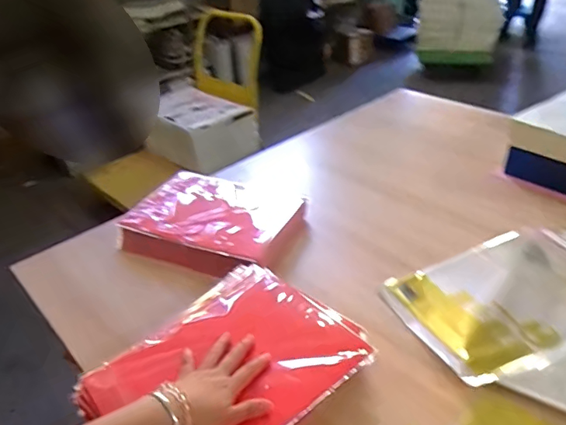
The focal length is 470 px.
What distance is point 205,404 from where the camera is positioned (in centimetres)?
49.4

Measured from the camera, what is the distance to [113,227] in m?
0.87

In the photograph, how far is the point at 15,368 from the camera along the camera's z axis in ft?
5.71

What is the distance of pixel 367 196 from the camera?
996 millimetres

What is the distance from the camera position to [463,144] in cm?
107.0

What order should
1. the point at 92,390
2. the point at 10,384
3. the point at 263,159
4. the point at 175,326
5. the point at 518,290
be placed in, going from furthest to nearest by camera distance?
the point at 10,384, the point at 263,159, the point at 518,290, the point at 175,326, the point at 92,390

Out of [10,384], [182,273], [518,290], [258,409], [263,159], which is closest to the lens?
[258,409]

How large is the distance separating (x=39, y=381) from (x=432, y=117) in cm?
166.9

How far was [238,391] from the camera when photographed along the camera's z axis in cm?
52.6

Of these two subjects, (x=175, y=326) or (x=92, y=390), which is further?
(x=175, y=326)

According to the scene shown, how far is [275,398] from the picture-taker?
53.5cm

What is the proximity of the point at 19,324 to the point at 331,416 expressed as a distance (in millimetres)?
1607

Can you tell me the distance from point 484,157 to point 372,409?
667 mm

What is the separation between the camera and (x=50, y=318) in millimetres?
867

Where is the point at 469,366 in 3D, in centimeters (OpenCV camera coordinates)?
(24.1, 19.9, 61.3)

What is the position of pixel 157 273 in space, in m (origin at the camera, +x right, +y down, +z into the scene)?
(-0.229, 0.110, 0.852)

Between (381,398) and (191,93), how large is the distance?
6.678ft

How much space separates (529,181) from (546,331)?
396 mm

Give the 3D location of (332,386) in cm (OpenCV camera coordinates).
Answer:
(5.7, 20.2, 54.5)

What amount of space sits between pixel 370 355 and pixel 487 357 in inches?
6.70

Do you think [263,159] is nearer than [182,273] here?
No

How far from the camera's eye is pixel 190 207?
877 millimetres

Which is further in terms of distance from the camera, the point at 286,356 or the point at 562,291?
the point at 562,291
